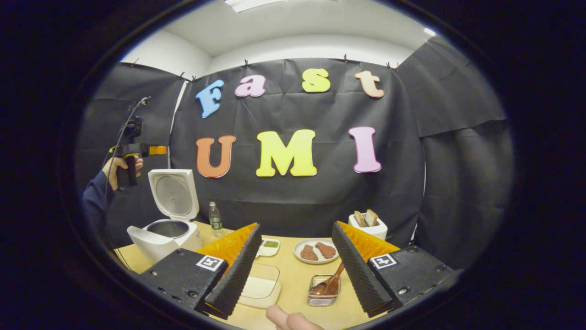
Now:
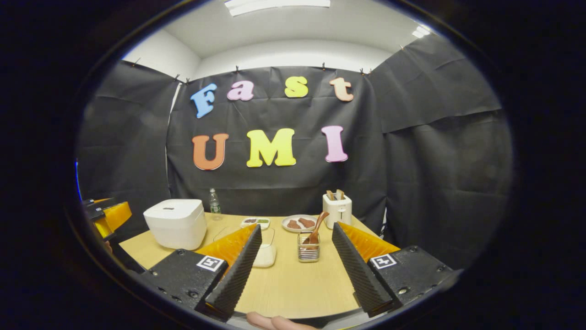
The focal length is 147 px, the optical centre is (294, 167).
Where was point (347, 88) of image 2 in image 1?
[375, 82]
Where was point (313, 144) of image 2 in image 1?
[338, 150]
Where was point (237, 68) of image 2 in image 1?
[246, 61]
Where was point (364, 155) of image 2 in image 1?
[398, 164]
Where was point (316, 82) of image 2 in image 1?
[338, 75]
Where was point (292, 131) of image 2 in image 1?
[312, 133]
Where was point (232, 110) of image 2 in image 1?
[240, 108]
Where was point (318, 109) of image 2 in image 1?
[343, 107]
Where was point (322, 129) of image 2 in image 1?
[350, 131]
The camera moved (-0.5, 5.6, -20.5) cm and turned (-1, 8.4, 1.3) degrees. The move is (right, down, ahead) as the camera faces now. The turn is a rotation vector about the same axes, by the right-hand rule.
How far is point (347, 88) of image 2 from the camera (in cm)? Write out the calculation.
In image 1: (375, 82)
Lens distortion: too large to triangulate
Depth by eye ~ 108.9 cm
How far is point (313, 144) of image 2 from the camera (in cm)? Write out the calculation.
In image 1: (338, 150)
Lens distortion: small
Corrected for the turn = (338, 150) rotated by (1, -8.4, -1.3) degrees = (315, 147)
Parallax in y = 147 - 144 = 3 px, too small to triangulate
Depth by eye ~ 104.1 cm
